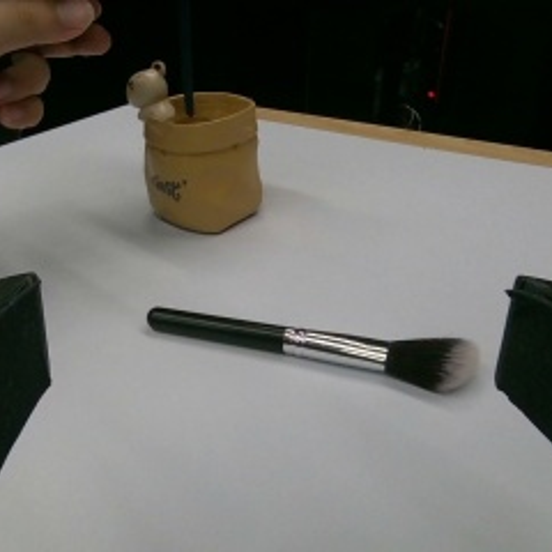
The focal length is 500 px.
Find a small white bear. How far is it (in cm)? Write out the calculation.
Location: (148, 93)
Endpoints: (143, 69), (154, 119)
Apparent size = √((154 − 143)² + (119 − 69)²) = 51 px
Real size ≈ 3.1 cm
Depth = focal length × real size ÷ apparent size = 500 × 3.1 ÷ 51 = 30.4 cm
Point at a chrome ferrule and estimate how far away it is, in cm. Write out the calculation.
Location: (343, 350)
Endpoints: (285, 339), (384, 357)
Apparent size = √((384 − 285)² + (357 − 339)²) = 101 px
Real size ≈ 4.3 cm
Depth = focal length × real size ÷ apparent size = 500 × 4.3 ÷ 101 = 21.3 cm
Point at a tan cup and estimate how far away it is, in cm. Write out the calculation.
Location: (201, 146)
Endpoints: (146, 163), (256, 163)
Apparent size = 256 − 146 = 110 px
Real size ≈ 7.4 cm
Depth = focal length × real size ÷ apparent size = 500 × 7.4 ÷ 110 = 33.6 cm
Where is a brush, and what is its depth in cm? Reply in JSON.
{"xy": [433, 362], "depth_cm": 19.8}
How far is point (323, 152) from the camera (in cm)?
45.0
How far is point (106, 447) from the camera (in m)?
0.20
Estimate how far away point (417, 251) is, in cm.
29.8
